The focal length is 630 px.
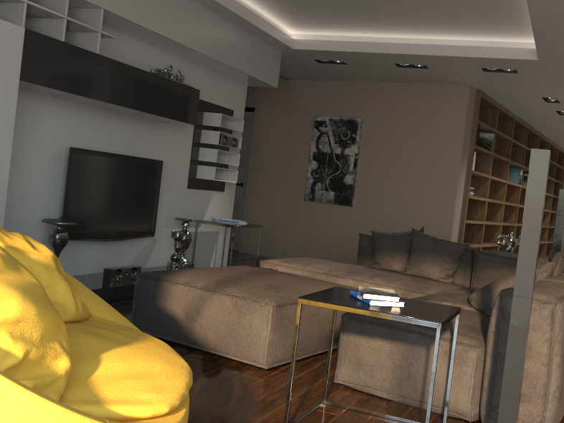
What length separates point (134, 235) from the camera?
5.64 meters

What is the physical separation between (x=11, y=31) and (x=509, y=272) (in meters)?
3.77

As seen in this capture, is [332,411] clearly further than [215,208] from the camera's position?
No

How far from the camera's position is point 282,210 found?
8.91 meters

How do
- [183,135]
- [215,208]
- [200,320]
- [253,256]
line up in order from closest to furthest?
[200,320] < [183,135] < [215,208] < [253,256]

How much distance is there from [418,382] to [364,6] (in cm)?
370

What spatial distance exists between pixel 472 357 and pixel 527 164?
8798 mm

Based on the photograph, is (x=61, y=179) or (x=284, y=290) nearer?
(x=284, y=290)

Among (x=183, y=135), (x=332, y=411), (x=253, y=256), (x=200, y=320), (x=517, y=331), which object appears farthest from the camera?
(x=253, y=256)

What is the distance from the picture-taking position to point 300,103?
28.9ft

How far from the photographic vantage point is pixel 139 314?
3.95 m

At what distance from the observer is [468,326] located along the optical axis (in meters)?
3.10

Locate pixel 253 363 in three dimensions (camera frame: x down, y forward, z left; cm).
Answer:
(82, 348, 15)

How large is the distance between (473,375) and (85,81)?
326 cm

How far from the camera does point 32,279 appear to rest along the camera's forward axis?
5.74 ft

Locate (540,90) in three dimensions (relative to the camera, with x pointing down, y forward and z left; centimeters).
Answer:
(-143, 715, -304)

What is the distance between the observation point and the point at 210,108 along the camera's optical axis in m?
6.68

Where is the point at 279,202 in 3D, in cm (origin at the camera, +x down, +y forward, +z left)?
(-13, 894, 3)

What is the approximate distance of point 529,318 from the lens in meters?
2.36

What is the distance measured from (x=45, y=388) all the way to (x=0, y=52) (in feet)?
9.56

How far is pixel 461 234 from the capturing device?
7694 millimetres

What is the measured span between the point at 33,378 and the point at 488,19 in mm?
4966

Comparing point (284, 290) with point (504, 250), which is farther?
point (504, 250)
